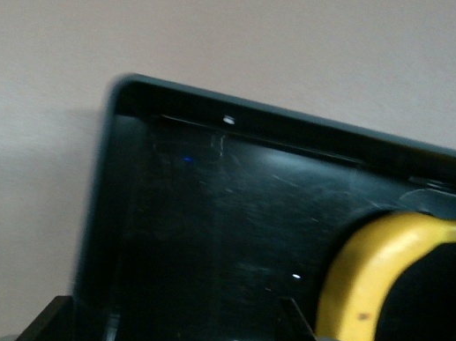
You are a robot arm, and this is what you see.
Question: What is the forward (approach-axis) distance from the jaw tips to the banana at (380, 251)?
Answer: About 3 in along the axis.

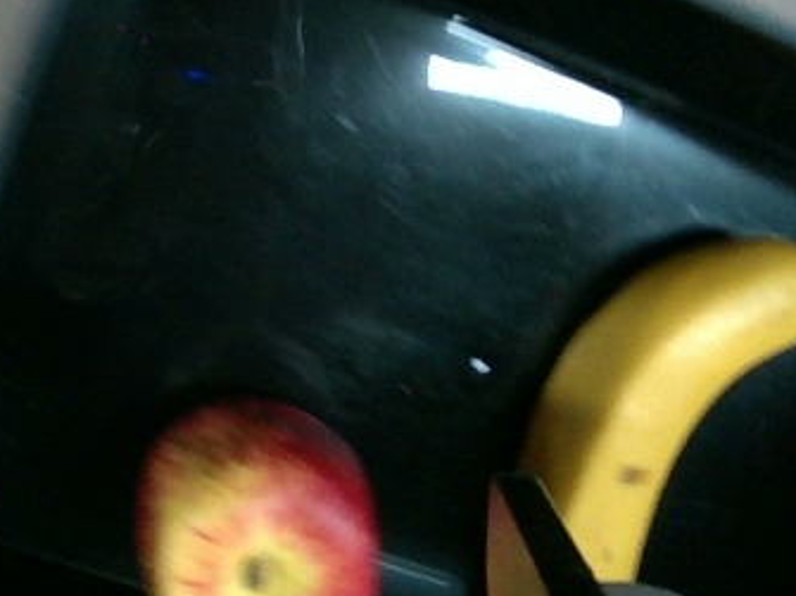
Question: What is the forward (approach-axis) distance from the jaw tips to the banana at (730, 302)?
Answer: About 4 in along the axis.

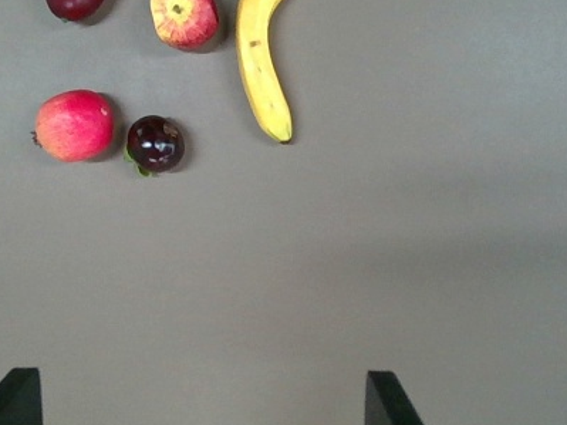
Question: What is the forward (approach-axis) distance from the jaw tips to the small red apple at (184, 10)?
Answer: About 15 in along the axis.

